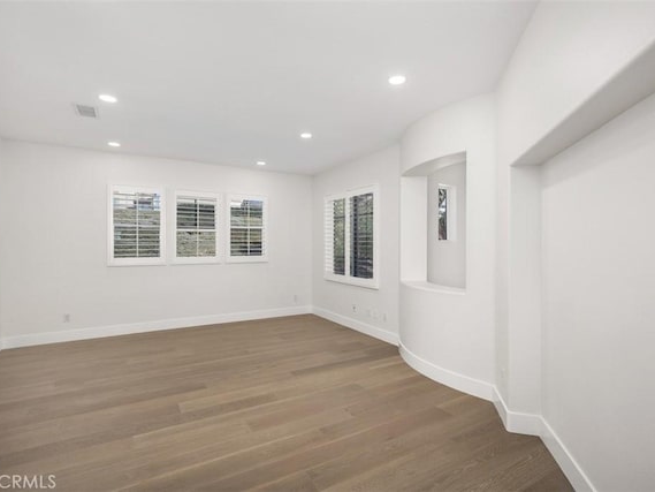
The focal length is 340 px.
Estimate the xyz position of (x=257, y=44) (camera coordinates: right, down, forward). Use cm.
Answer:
(-48, -137, 230)

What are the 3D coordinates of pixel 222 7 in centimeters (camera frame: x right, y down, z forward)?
(-60, -137, 195)

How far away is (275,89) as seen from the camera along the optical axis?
2.97 metres

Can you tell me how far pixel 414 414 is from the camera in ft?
8.89

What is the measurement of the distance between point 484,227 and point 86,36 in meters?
3.30

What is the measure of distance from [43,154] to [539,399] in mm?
6330

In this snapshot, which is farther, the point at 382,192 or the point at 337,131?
the point at 382,192

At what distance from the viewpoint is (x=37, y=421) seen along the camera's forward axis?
8.65 ft

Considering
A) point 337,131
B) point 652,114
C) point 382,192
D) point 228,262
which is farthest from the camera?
point 228,262

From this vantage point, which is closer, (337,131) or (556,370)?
(556,370)

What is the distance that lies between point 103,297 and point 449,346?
4.86 m

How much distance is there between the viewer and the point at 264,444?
2.32 meters

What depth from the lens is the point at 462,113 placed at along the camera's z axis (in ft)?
10.3

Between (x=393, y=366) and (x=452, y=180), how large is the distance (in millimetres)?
2288

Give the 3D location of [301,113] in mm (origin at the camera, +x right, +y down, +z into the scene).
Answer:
(-275, -1384, 3526)

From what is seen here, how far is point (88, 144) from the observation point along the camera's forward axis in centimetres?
470

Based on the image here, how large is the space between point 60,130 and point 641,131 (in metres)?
5.37

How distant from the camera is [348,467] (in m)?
2.07

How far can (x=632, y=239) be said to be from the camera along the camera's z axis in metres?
1.47

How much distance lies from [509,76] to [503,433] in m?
2.60

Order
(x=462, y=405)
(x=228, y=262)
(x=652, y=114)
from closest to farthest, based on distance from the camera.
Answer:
(x=652, y=114)
(x=462, y=405)
(x=228, y=262)

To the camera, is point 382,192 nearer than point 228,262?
Yes

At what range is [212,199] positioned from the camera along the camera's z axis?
5.86 meters
